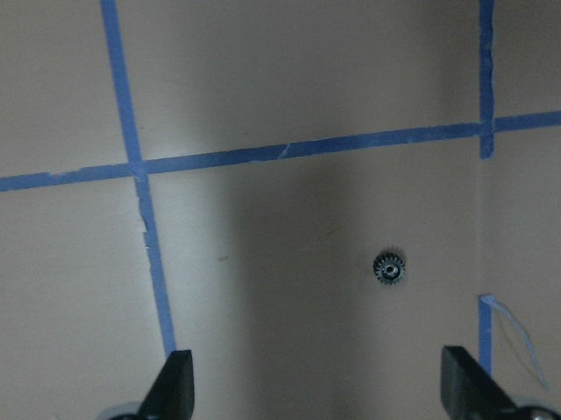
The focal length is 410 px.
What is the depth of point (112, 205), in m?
0.295
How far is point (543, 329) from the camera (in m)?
0.312
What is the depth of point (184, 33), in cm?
26.9
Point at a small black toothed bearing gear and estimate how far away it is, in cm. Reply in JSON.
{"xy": [388, 267], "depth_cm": 30.0}
